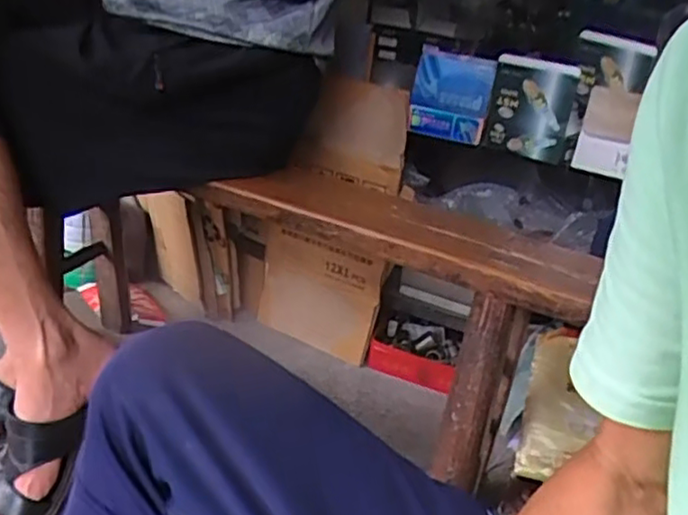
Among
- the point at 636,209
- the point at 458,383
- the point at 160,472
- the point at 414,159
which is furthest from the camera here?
the point at 414,159

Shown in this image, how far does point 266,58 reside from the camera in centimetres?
80.6

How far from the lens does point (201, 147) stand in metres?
0.785

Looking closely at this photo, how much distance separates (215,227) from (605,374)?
999mm

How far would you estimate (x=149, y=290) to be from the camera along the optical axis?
1.417m

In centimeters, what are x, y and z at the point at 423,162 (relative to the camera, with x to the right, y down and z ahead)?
(15.6, -18.6, 131.3)

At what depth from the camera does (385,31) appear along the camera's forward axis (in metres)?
1.669

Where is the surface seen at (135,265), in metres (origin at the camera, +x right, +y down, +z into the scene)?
(-0.440, 0.016, 1.413)

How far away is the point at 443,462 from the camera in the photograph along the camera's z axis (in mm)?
729

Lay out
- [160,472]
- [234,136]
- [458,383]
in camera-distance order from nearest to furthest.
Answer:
[160,472]
[458,383]
[234,136]

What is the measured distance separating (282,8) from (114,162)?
282 mm

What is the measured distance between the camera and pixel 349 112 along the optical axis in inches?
43.51

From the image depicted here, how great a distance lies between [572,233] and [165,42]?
835mm

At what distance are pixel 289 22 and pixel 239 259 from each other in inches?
23.39

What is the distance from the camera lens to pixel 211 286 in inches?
51.81

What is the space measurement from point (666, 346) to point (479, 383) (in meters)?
0.426

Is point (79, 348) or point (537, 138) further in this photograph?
point (537, 138)

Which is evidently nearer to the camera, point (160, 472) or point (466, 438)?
point (160, 472)

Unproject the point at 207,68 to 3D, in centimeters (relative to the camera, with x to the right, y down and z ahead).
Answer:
(-15.4, -21.3, 75.7)

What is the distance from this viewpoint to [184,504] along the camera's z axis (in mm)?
367

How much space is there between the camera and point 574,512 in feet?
1.161

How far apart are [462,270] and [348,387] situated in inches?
21.68

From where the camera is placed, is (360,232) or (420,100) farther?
(420,100)
